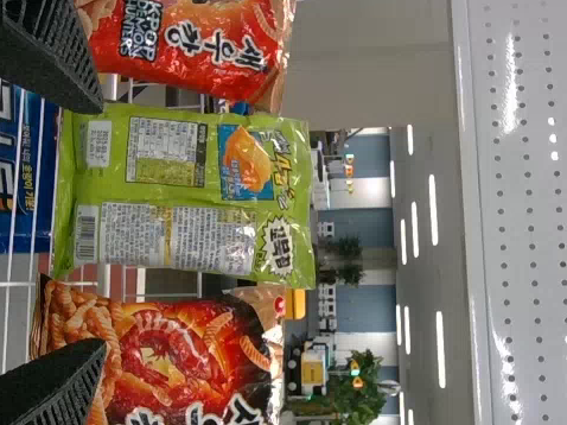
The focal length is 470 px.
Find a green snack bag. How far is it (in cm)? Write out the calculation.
Position in the image: (161, 188)
Endpoints: (57, 189), (309, 199)
Size in the image = sqrt((309 - 57)^2 + (199 - 189)^2) = 252 px
True size: about 21.8 cm
Distance = focal length * true size / size in the image = 470 * 21.8 / 252 = 40.7 cm
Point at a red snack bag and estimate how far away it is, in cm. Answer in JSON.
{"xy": [193, 16], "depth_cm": 41.1}
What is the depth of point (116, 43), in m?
0.39
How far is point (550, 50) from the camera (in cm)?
42.1
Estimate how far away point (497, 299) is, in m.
0.40
